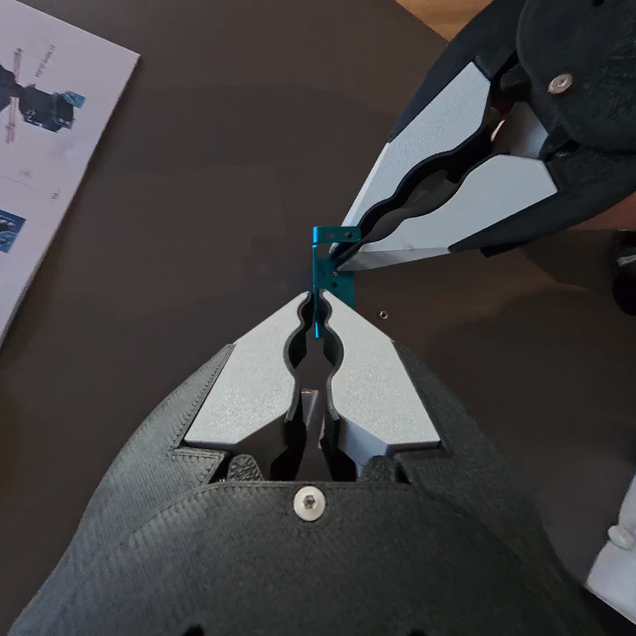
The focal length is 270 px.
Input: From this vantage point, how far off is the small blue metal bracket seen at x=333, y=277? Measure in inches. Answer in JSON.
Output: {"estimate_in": 6.5}
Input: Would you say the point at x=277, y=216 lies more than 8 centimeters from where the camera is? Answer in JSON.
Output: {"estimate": true}
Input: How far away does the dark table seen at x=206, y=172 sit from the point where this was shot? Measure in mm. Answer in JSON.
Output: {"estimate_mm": 171}
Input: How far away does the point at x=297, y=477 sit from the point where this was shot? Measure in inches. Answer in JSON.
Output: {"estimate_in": 6.5}
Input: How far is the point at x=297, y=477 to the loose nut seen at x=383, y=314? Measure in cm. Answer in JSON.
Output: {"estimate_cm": 11.7}
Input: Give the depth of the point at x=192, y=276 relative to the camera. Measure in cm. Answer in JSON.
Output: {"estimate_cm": 16.6}
